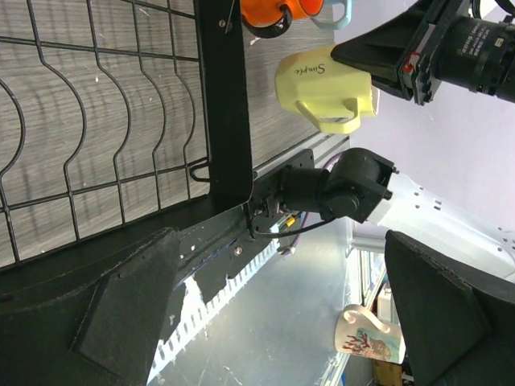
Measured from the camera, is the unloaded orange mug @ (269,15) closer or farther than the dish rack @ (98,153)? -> Farther.
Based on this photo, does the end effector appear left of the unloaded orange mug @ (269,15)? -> No.
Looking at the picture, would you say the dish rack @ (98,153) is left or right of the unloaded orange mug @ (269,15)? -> Left.
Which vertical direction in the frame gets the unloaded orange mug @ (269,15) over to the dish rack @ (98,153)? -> Down.
